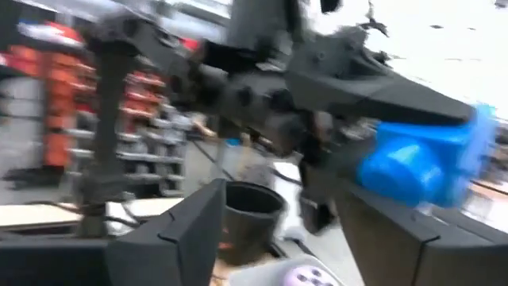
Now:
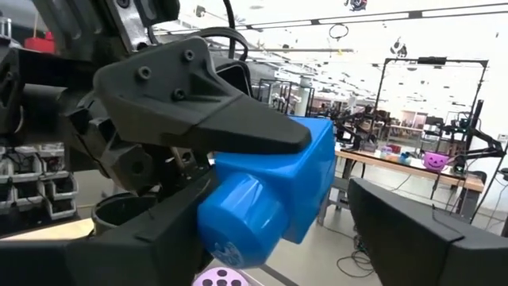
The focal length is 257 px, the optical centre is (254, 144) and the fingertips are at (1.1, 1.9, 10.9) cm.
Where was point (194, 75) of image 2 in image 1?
[353, 59]
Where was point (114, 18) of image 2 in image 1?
[299, 11]
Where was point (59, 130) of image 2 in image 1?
[217, 104]
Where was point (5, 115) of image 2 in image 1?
[189, 87]
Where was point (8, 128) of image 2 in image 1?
[188, 97]
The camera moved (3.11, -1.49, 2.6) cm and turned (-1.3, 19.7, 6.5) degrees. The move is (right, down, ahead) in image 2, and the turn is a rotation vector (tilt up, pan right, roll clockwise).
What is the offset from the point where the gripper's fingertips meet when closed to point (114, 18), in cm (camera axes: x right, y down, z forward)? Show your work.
Match in image 1: (299, 11)
Lens distortion: small
Corrected for the turn = (299, 11) rotated by (1.3, -19.7, -6.5) degrees = (194, 3)
Parallax in x = 194 - 114 = 80 px
Pixels from centre = 194 - 254 = -60 px
Depth = (focal length × move right - pixels from centre × move ahead) / parallax = (257 × 3.11 - (-60) × 2.6) / 80 = (799.27 - (-156)) / 80 = 955.27 / 80 = 11.9 cm
Right of the camera = (x - centre x) × depth / focal length = (114 - 254) × 11.9 / 257 = -6.5 cm
Down from the camera = (y - centre y) × depth / focal length = (18 - 144) × 11.9 / 257 = -5.8 cm
Offset = (right, down, depth) - fingertips = (-6.5, -5.8, 11.9) - (1.1, 1.9, 10.9) = (-7.6, -7.7, 1.0) cm
Between the fingers? no
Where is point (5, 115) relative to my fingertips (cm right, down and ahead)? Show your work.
Match in image 1: (189, 87)
Lens distortion: small
Corrected for the turn = (189, 87) rotated by (1.3, -19.7, -6.5) degrees = (73, 85)
Parallax in x = 73 - 5 = 68 px
Pixels from centre = 73 - 254 = -181 px
Depth = (focal length × move right - pixels from centre × move ahead) / parallax = (257 × 3.11 - (-181) × 2.6) / 68 = (799.27 - (-470.6)) / 68 = 1269.87 / 68 = 18.7 cm
Right of the camera ≈ -18.4 cm
Down from the camera ≈ -2.1 cm
Offset = (right, down, depth) - fingertips = (-18.4, -2.1, 18.7) - (1.1, 1.9, 10.9) = (-19.5, -4.0, 7.8) cm
Between the fingers? no
